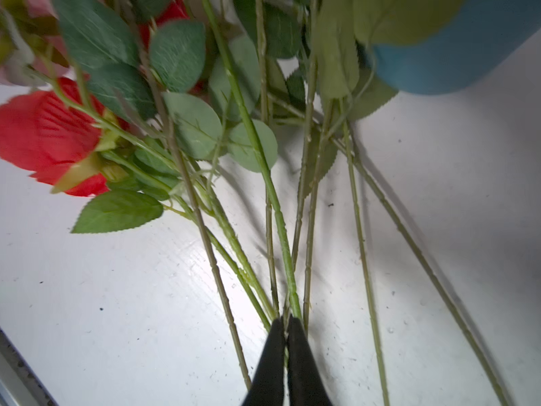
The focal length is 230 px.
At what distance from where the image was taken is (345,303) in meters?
0.16

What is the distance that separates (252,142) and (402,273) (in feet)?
0.44

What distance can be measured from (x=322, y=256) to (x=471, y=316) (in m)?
0.11

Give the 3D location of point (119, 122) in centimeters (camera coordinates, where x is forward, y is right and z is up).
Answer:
(16.4, -10.3, 5.2)

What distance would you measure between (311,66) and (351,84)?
1.02 inches

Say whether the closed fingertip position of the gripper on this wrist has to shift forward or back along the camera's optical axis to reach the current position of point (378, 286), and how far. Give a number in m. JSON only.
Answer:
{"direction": "forward", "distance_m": 0.064}

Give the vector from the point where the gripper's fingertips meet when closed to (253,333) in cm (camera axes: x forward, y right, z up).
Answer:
(8.4, -1.8, -4.5)

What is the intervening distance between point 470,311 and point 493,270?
0.03m

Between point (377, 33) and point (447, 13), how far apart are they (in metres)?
0.03

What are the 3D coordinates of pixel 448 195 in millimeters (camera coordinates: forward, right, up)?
(148, 123, 5)

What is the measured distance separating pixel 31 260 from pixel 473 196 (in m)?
0.37

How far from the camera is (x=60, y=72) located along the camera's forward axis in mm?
161

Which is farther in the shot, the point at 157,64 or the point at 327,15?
the point at 157,64

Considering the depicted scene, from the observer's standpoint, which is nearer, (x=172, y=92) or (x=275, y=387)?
(x=275, y=387)

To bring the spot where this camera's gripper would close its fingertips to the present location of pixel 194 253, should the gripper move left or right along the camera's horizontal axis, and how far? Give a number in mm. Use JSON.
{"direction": "left", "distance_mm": 66}

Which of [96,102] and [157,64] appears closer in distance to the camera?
[157,64]

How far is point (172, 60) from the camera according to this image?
0.14 metres

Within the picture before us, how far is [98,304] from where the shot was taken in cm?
21.0

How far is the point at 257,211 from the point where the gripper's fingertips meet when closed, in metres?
0.10

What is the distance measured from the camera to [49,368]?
8.70 inches

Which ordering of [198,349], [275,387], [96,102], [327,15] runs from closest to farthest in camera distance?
[275,387] → [327,15] → [96,102] → [198,349]

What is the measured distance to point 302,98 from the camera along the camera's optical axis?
164 millimetres

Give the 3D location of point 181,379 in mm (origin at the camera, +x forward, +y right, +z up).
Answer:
(192, -71, -134)

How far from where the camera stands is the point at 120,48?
5.33 inches

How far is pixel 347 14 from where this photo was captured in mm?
107

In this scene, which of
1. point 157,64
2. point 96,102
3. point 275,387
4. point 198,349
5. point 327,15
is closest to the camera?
point 275,387

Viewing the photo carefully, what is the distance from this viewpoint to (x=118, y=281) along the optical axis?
205mm
